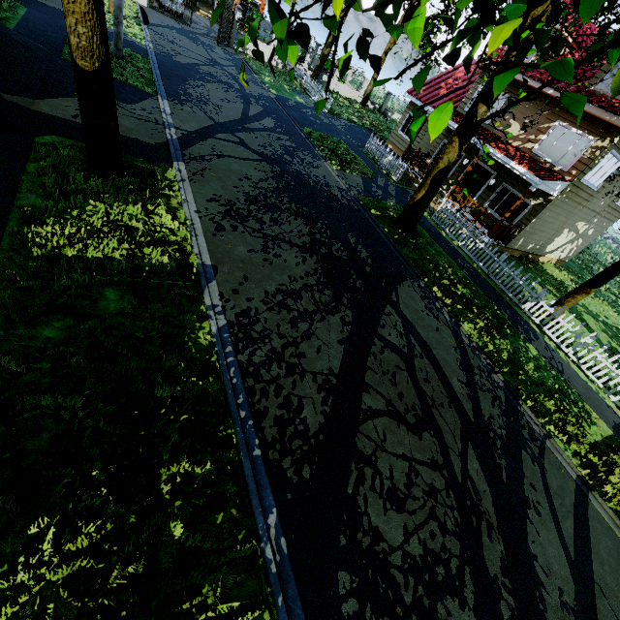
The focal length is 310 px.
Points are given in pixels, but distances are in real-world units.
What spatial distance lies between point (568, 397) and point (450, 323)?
3.77m

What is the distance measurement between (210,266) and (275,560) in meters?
4.93

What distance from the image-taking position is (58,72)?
29.6ft

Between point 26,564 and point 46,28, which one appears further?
point 46,28

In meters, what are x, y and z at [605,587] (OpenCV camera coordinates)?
(4.81, 4.52, 5.04)

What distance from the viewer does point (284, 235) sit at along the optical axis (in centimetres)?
833

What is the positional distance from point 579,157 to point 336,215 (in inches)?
442

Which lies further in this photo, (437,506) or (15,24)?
(15,24)

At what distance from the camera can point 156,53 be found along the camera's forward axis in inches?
591

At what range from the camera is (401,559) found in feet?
13.2

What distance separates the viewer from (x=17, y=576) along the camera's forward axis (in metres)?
2.46

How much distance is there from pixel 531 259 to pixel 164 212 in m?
19.3

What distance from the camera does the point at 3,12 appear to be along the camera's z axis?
1024 cm

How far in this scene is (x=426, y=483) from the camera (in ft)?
16.2

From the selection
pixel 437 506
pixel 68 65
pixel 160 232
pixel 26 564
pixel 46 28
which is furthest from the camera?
pixel 46 28

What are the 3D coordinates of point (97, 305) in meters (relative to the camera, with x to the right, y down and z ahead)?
(-3.13, -0.06, 4.56)

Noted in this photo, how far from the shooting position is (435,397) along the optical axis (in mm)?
6441

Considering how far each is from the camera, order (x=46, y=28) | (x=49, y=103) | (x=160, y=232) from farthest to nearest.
(x=46, y=28) > (x=49, y=103) > (x=160, y=232)

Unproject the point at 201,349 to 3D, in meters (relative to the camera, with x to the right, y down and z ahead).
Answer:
(-1.72, 0.62, 4.89)

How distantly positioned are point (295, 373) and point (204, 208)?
4.87m

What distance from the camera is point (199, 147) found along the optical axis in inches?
387

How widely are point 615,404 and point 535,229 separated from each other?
30.0 feet
